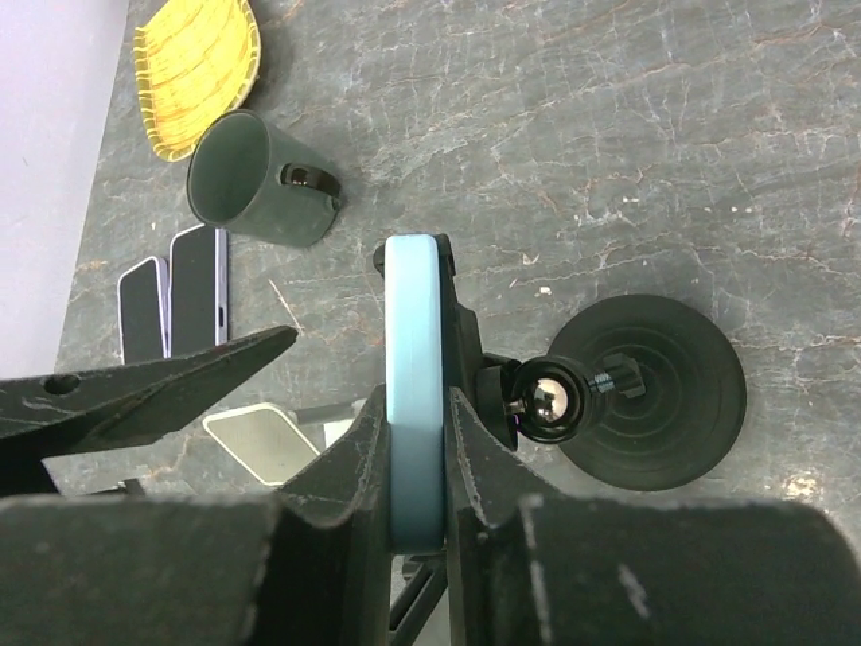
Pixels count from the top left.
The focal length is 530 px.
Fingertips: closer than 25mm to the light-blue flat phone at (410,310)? No.
